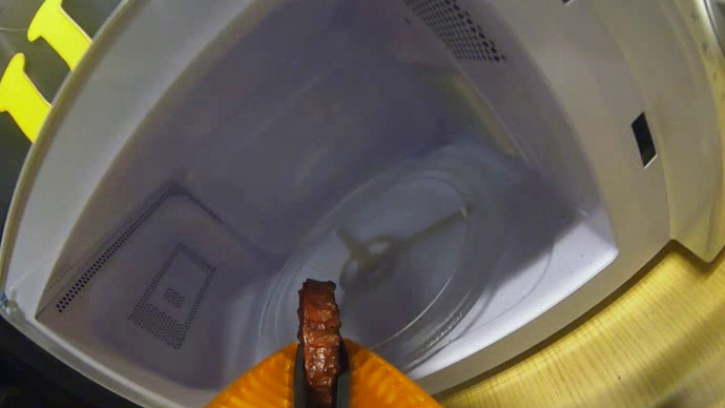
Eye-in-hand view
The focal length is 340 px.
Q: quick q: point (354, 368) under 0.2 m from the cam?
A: Yes
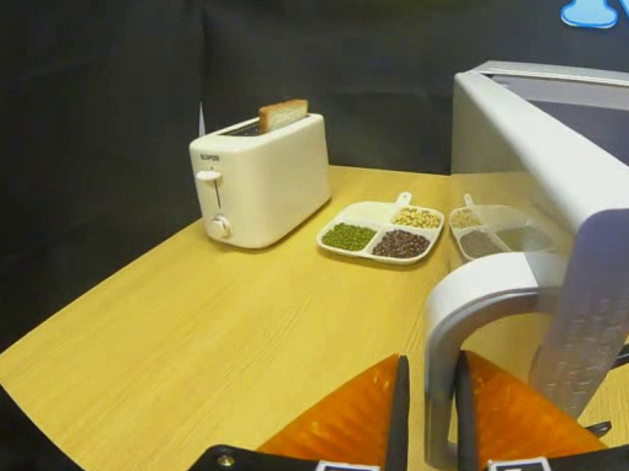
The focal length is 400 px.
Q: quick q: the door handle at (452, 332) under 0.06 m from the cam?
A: No
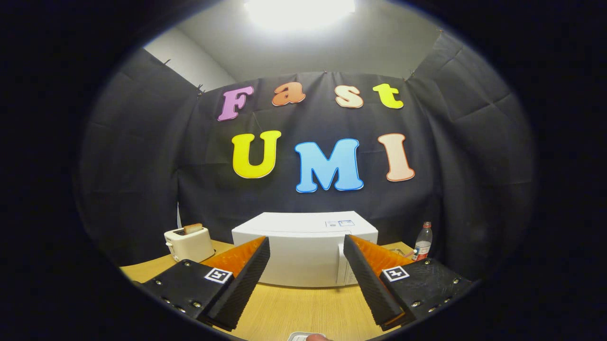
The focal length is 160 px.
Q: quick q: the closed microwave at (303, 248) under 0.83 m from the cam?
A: Yes
